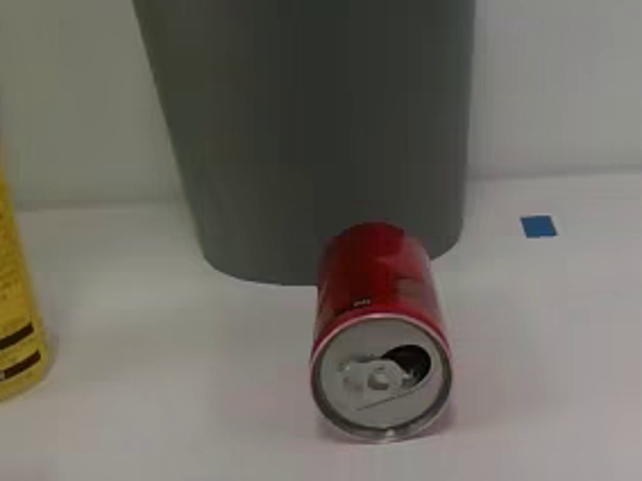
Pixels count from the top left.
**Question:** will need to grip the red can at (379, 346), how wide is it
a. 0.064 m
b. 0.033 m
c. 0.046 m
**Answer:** c

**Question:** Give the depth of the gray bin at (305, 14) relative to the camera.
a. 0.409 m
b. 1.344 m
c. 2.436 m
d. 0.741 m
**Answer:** a

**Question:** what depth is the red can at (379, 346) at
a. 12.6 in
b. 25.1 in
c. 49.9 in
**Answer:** a

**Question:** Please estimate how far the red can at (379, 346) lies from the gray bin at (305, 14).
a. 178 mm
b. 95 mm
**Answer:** a

